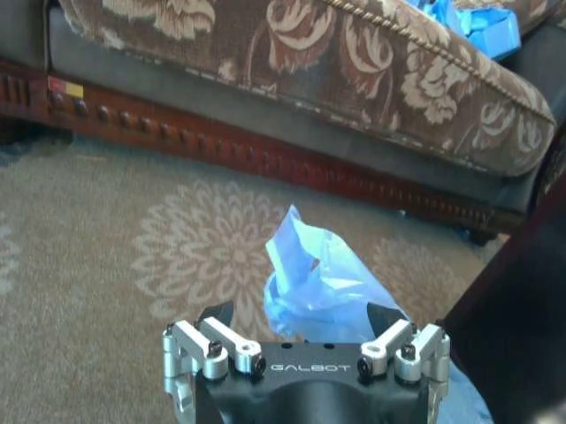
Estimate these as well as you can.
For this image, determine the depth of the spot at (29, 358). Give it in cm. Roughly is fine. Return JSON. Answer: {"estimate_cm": 40}
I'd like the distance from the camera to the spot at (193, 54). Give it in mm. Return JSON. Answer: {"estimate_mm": 512}
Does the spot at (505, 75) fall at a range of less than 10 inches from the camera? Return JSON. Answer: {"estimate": false}
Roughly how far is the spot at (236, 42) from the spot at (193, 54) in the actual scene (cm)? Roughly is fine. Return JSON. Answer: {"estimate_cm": 8}
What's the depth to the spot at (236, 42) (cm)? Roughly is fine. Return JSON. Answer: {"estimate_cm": 52}
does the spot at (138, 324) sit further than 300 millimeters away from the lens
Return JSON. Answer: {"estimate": true}
